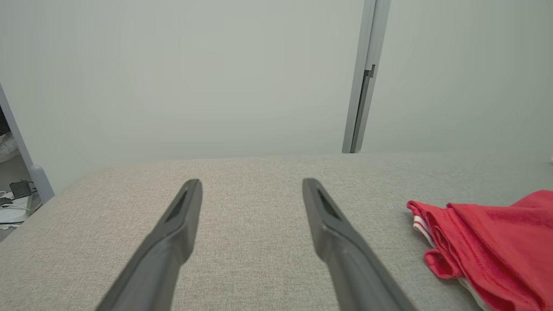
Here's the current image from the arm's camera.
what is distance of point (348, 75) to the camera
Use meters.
About 0.693 m

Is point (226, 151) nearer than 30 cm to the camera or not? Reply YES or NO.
NO

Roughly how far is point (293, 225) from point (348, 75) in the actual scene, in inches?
About 20.5 in

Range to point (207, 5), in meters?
About 0.555 m

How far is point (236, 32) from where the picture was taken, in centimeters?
About 59.3 cm

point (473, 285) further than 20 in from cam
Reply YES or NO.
NO

